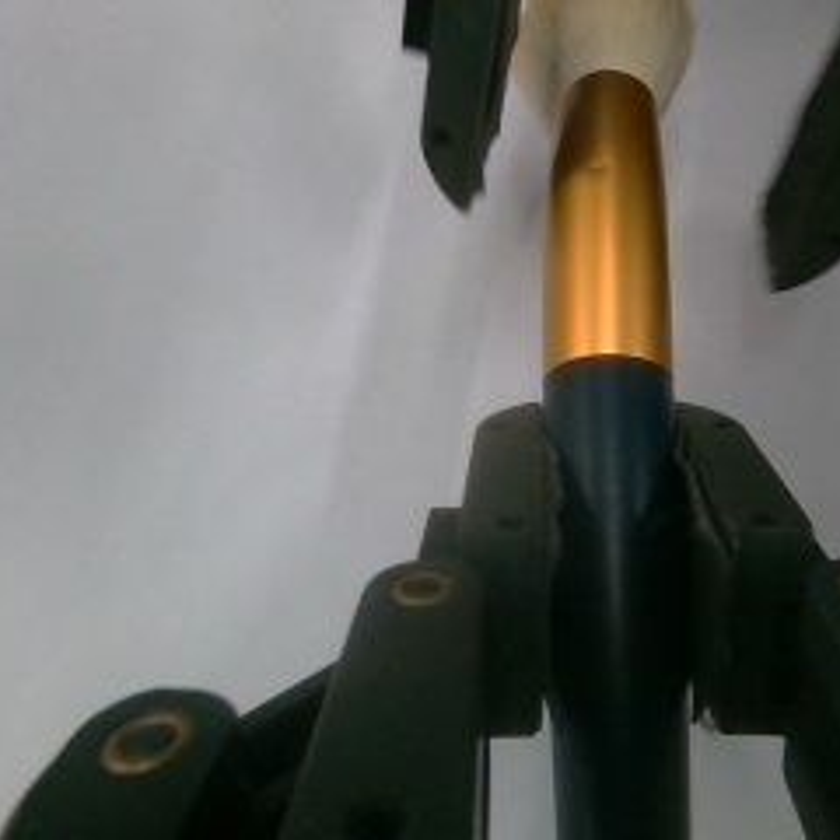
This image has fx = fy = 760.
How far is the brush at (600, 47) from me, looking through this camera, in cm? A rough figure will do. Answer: It's roughly 10cm from the lens.
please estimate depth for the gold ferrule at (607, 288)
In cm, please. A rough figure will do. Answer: Around 9cm.
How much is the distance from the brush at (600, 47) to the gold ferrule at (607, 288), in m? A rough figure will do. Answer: Straight line: 0.04m.
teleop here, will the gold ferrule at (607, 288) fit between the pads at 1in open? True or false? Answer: True.
